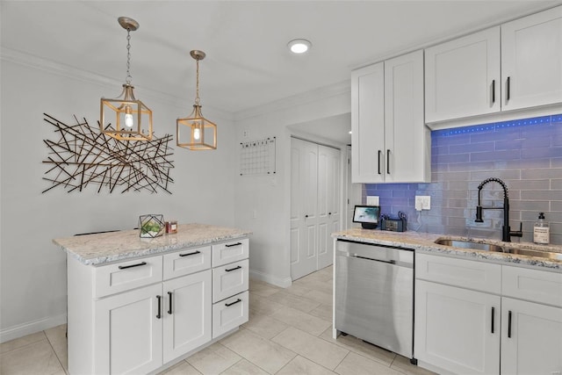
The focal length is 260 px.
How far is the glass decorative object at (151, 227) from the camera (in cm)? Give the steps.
Opposite edges: (138, 226), (165, 226)
True size ~ 21.6 cm
Apparent size = 165 - 138 = 27 px
Distance from the camera = focal length * true size / apparent size = 260 * 21.6 / 27 = 208.0 cm
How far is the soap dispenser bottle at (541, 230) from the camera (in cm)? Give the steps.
Opposite edges: (541, 211), (541, 244)
True size ~ 23.8 cm
Apparent size = 244 - 211 = 33 px
Distance from the camera = focal length * true size / apparent size = 260 * 23.8 / 33 = 187.5 cm
